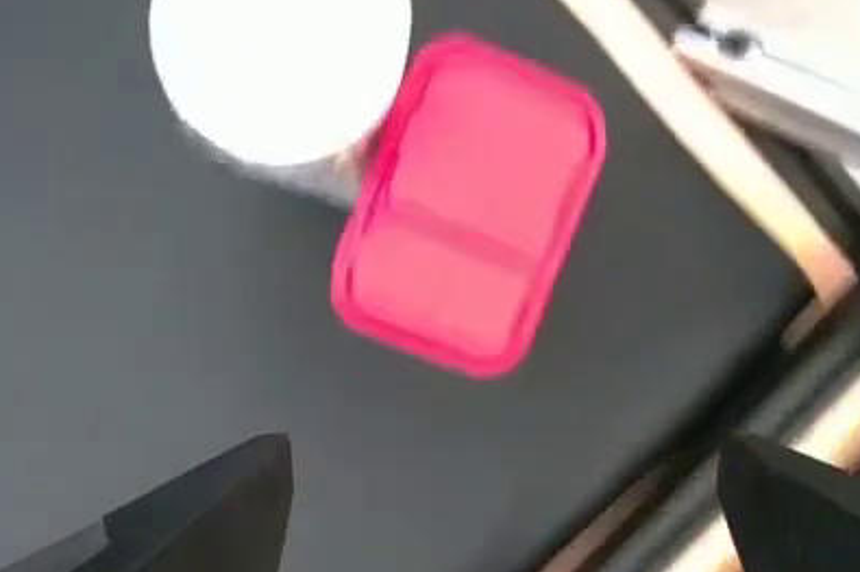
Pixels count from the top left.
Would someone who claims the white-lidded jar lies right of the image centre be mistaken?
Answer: yes
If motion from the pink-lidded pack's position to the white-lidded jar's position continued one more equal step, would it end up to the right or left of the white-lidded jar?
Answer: left
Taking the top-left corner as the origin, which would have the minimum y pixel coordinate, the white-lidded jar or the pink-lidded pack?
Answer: the white-lidded jar
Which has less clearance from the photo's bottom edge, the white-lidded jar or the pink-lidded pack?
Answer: the pink-lidded pack
